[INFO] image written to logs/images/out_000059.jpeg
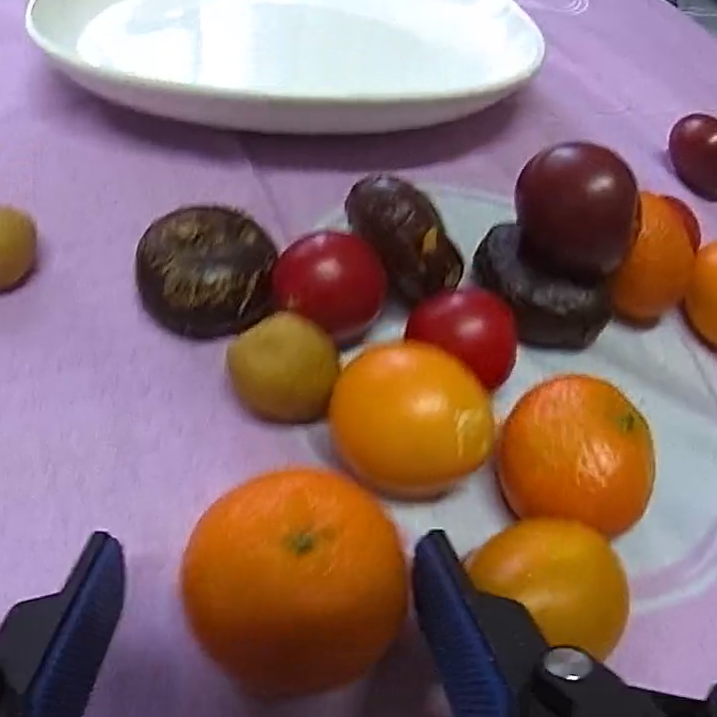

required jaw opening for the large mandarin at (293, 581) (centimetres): 4
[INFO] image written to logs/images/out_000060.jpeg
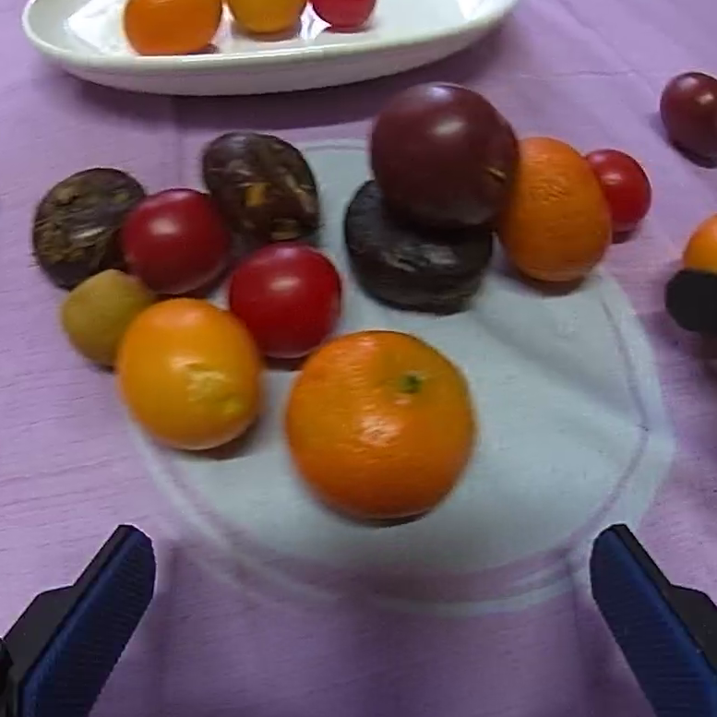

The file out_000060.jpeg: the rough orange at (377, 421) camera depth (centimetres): 11
